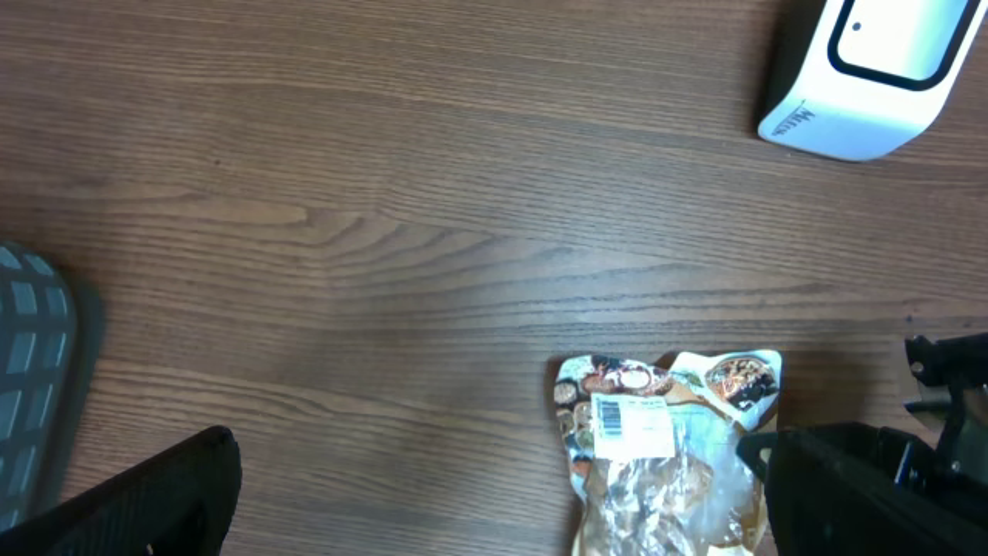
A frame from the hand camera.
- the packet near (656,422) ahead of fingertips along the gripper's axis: 7.1 in.
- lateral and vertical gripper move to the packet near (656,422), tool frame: Right: 4.1 in, then down: 6.0 in.
